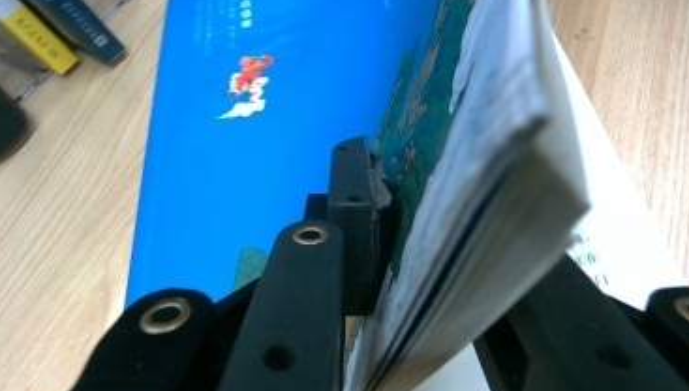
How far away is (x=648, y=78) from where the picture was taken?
16.7 centimetres

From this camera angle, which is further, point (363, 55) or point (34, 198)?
point (34, 198)

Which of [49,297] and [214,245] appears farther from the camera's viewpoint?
[49,297]

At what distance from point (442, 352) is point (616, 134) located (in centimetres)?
13.8

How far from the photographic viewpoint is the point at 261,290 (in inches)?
2.47

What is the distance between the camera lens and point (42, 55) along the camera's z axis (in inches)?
9.27

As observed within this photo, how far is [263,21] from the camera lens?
21.1 centimetres

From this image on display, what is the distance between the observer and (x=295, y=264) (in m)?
0.069

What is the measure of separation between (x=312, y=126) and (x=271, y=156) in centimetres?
2.2

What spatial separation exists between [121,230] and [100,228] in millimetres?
12

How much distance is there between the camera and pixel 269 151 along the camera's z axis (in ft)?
0.579

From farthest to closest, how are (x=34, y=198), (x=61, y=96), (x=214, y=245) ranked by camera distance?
1. (x=61, y=96)
2. (x=34, y=198)
3. (x=214, y=245)

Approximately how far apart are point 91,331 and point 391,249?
0.148m

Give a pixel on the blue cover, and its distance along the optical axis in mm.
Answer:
[275, 79], 194 mm

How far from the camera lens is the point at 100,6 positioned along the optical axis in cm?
27.8

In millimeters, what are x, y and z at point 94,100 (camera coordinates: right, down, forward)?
(-143, -55, 238)

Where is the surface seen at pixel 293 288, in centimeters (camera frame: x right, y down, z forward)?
(-0.8, 1.4, 6.3)

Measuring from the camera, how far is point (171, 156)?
18.5 centimetres
